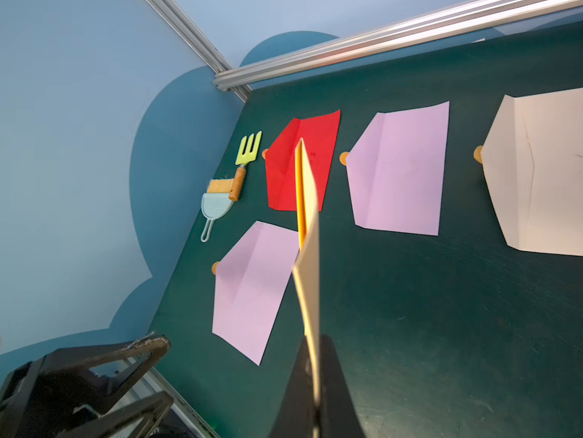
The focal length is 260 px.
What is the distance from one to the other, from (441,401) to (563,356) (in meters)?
0.133

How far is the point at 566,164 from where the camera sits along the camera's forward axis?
30.6cm

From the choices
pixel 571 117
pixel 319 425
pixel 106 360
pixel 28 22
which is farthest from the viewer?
pixel 28 22

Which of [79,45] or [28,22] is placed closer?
[28,22]

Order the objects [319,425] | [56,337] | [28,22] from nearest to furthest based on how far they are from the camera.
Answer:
[319,425]
[28,22]
[56,337]

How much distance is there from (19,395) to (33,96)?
0.520m

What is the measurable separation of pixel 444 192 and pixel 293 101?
1.441 feet

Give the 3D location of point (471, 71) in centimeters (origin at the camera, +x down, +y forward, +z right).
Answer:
(-23.8, 41.9, 31.2)

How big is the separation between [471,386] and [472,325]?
6.1 centimetres

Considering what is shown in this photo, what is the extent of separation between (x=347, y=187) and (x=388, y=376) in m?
0.283

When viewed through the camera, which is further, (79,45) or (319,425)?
(79,45)

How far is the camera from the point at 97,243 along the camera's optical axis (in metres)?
0.595

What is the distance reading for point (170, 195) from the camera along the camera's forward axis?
691 millimetres

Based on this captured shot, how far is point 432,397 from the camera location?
0.311 meters

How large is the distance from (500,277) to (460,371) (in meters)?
0.116

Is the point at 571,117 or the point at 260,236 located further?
the point at 260,236

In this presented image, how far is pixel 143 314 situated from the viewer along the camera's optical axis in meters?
0.689

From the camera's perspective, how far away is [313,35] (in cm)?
55.7

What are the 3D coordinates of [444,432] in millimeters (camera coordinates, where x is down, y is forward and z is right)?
(223, 295, 174)

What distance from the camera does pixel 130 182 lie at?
0.621m

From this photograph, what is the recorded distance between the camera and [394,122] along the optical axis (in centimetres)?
46.7

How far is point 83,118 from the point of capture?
0.544 meters

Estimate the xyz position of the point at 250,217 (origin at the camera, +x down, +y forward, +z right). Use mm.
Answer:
(-6, 600, -91)
